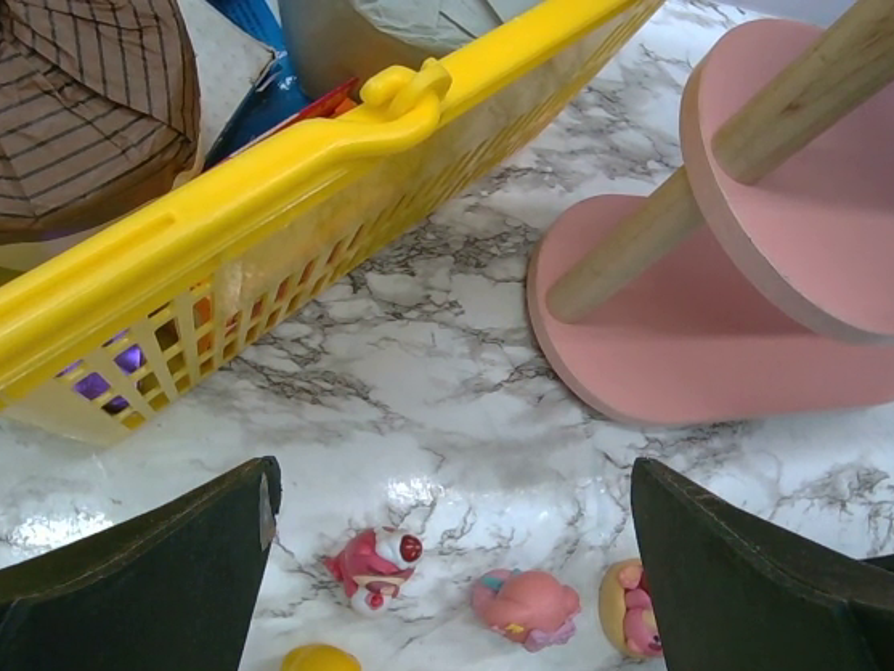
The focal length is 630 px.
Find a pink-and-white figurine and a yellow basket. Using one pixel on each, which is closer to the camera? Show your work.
Pink-and-white figurine: at (373, 565), depth ≈ 31.5 cm
Yellow basket: at (212, 264), depth ≈ 15.2 cm
Comparison: 15.2 < 31.5
Closer to the camera: yellow basket
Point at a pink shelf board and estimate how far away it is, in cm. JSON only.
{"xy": [862, 236], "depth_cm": 30.1}
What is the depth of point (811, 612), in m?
0.07
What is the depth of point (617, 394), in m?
0.43
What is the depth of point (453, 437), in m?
0.41
